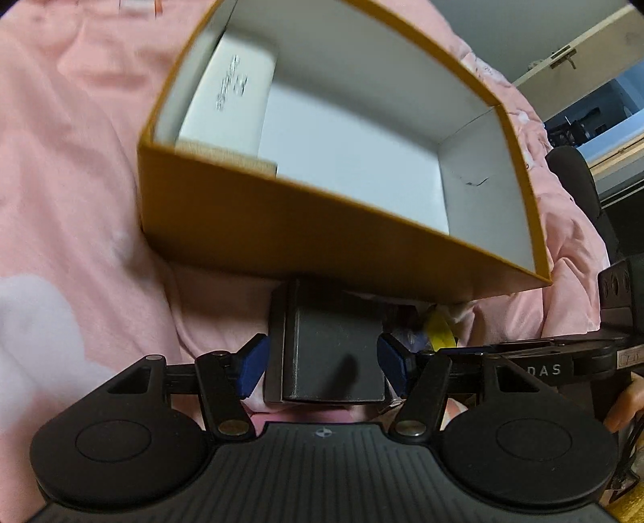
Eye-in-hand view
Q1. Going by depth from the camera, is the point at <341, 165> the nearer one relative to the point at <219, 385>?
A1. no

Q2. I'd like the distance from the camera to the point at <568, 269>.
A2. It's roughly 29.0 centimetres from the lens.

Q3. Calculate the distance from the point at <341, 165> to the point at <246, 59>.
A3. Roughly 13.0 centimetres in a straight line.

